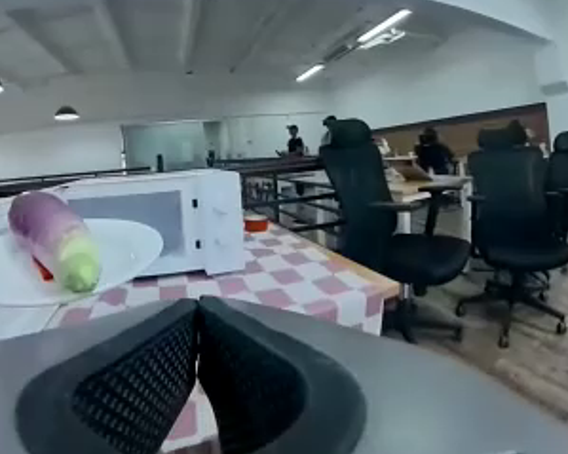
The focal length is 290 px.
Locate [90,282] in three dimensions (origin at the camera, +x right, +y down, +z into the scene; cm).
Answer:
(-10.2, 3.5, 13.4)

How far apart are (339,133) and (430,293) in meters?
1.257

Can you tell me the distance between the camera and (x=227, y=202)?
686 millimetres

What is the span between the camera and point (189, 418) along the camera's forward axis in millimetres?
500

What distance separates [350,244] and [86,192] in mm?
1233

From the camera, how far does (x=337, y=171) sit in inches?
59.74

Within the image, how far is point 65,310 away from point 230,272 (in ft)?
1.327

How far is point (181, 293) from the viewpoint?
2.083 ft

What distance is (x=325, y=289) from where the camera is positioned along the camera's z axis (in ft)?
2.126

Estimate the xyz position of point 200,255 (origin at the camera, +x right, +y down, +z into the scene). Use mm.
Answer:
(-208, 78, 721)

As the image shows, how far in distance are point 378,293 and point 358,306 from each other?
2.22 inches

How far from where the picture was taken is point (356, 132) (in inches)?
63.98

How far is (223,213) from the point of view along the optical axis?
0.688m

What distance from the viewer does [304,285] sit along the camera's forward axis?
2.209 feet

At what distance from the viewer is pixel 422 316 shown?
1753 mm

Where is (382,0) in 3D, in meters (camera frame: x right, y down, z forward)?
(0.910, -1.722, 1.894)
